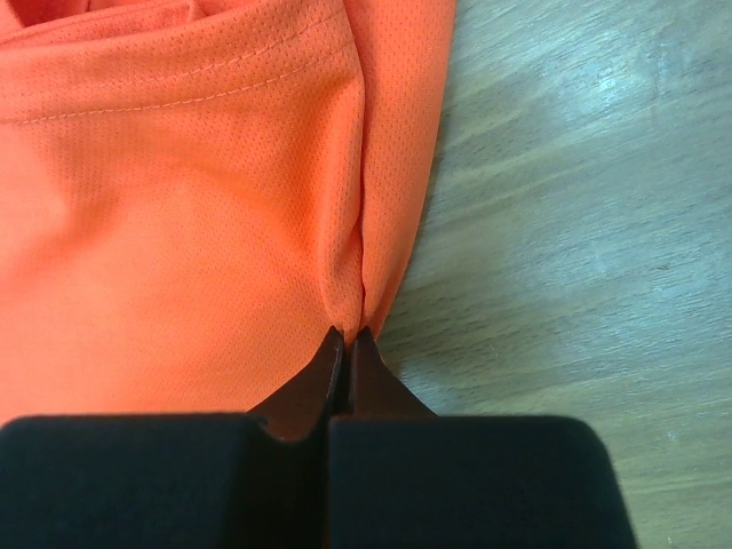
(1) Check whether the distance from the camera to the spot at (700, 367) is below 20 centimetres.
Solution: yes
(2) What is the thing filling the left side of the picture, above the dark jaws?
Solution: A piece of orange fabric, possibly clothing
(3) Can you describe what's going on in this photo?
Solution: A dark gripper is pinching the edge of a piece of orange fabric with stitched seams. The fabric lies folded on a surface with a wood-grain pattern, which is bare on the right side.
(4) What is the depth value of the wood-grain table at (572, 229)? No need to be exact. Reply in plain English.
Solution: Around 13 centimetres.
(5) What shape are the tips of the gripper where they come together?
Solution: They taper to narrow points, a bit like a triangle.
